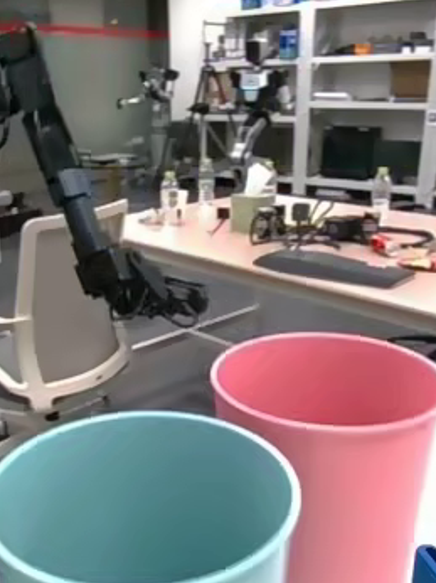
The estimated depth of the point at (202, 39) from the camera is 8.43 m.
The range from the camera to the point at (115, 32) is 8.15 m.
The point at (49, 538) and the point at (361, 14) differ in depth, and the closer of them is the point at (49, 538).
